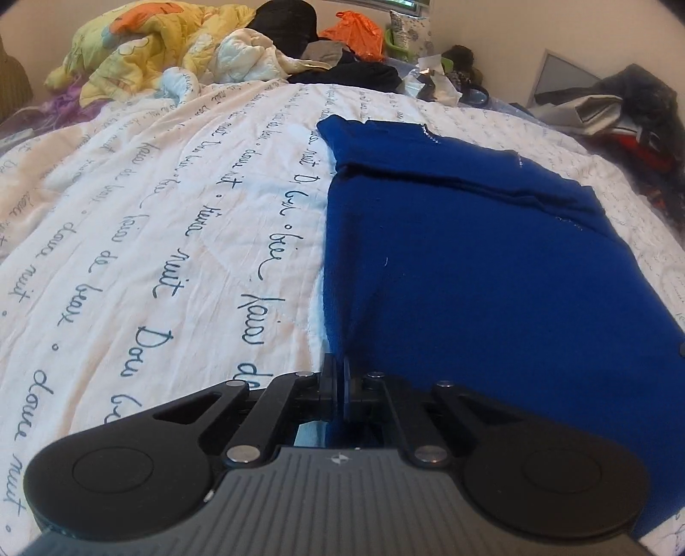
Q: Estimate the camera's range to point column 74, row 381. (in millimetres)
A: 129
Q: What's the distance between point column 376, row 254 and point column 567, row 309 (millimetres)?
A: 167
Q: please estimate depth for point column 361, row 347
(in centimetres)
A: 17.2
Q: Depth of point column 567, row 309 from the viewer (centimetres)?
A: 21.2
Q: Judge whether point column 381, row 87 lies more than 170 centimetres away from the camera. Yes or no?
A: No.
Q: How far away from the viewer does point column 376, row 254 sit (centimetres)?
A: 22.7
